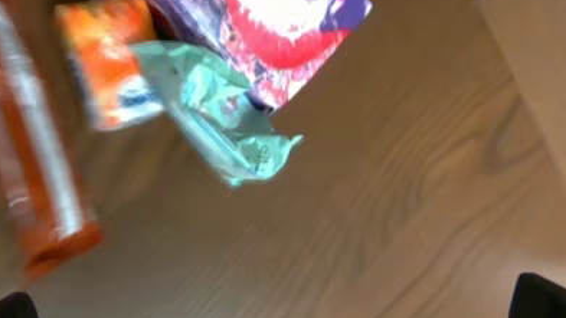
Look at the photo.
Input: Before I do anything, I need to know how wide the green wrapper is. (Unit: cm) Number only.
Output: 4.9
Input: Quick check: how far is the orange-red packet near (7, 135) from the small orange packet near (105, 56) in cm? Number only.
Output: 7.1
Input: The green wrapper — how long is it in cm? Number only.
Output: 11.3
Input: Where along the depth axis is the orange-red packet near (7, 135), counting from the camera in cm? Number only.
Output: 26.2
